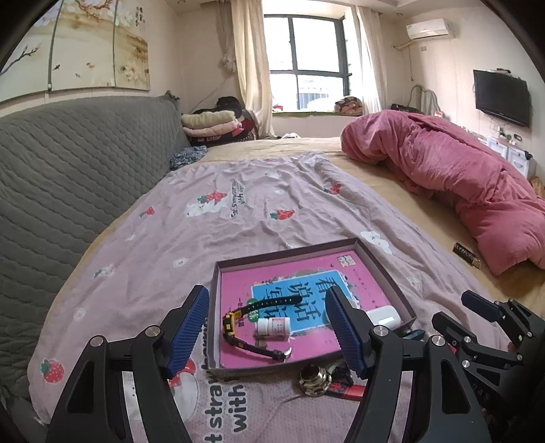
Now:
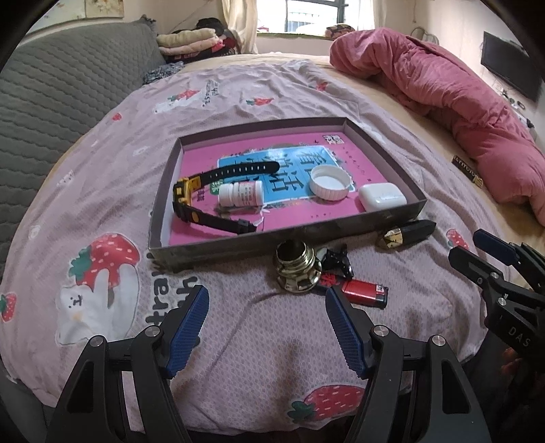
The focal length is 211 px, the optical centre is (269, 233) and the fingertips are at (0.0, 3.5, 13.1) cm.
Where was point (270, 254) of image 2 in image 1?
[295, 370]
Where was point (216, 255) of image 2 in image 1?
[257, 372]
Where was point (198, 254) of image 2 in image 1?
[243, 372]
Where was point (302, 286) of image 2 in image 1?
[317, 392]
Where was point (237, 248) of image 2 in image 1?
[272, 368]
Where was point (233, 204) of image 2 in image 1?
[267, 333]
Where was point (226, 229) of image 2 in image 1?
[264, 354]
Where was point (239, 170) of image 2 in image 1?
[271, 303]
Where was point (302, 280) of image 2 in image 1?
[317, 389]
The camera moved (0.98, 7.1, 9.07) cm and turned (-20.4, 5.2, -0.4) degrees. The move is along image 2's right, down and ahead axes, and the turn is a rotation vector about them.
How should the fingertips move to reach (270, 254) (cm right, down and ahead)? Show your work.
Match in image 1: (295, 370)
Lens distortion: too large to triangulate
Estimated depth ≈ 20.6 cm
Right of the camera = (x - centre x) * depth / focal length = (270 - 269) * 20.6 / 211 = 0.1 cm
Down from the camera = (y - centre y) * depth / focal length = (254 - 233) * 20.6 / 211 = 2.1 cm
Offset = (right, down, depth) - fingertips = (0.1, 2.1, 20.6) - (0.0, 3.5, 13.1) = (0.1, -1.4, 7.5) cm
Between the fingers? no
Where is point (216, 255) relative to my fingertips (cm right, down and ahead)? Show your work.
Match in image 1: (257, 372)
Lens distortion: too large to triangulate
Estimated depth ≈ 19.0 cm
Right of the camera = (x - centre x) * depth / focal length = (216 - 269) * 19.0 / 211 = -4.8 cm
Down from the camera = (y - centre y) * depth / focal length = (255 - 233) * 19.0 / 211 = 2.0 cm
Offset = (right, down, depth) - fingertips = (-4.8, 2.0, 19.0) - (0.0, 3.5, 13.1) = (-4.8, -1.5, 5.9) cm
Between the fingers? no
